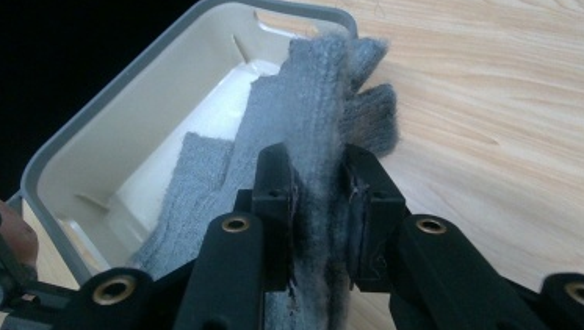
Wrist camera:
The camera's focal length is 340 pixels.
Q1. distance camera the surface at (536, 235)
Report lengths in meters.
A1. Around 0.226 m.

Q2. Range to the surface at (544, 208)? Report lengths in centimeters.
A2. The surface at (544, 208) sits about 23.4 cm away.

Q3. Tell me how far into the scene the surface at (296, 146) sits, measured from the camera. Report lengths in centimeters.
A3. About 9.7 cm from the camera.

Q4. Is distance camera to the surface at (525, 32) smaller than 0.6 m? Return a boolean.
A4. true

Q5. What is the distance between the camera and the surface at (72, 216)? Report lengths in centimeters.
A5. Close to 30.0 cm.

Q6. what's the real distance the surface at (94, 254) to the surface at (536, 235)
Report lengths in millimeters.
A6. Roughly 322 mm in a straight line.

